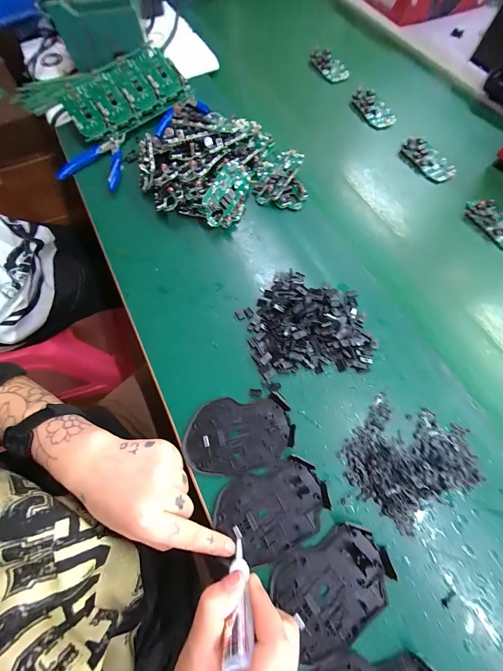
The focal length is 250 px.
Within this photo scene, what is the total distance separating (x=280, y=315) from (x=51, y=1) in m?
0.660

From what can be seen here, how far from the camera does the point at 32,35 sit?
0.553 m

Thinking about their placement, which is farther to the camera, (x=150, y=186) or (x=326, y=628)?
(x=150, y=186)

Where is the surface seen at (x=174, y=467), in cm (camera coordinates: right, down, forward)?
(-7.4, 12.7, 24.1)

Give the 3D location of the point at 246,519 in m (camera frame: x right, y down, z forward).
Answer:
(-0.004, 0.176, 0.240)

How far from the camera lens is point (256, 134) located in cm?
38.4

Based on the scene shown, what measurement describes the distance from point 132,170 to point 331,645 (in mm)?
620

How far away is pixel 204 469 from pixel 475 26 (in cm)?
98.3

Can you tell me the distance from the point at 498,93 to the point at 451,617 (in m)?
0.742

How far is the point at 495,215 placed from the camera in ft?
1.164

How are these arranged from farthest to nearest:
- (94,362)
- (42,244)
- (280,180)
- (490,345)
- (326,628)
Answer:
(94,362), (42,244), (280,180), (490,345), (326,628)

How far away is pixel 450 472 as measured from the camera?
0.801 ft

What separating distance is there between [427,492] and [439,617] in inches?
3.67

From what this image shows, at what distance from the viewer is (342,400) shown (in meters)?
0.277

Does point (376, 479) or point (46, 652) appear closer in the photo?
point (46, 652)

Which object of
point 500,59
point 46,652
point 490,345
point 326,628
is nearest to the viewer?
point 46,652

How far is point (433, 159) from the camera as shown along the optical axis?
39.6 centimetres

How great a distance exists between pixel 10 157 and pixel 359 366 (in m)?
1.002

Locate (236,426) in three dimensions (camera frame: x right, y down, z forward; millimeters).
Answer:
(-16, 98, 268)

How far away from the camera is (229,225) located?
35.5cm

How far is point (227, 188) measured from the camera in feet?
1.143

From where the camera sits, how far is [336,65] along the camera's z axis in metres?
0.482

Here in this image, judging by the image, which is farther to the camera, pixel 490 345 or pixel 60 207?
pixel 60 207
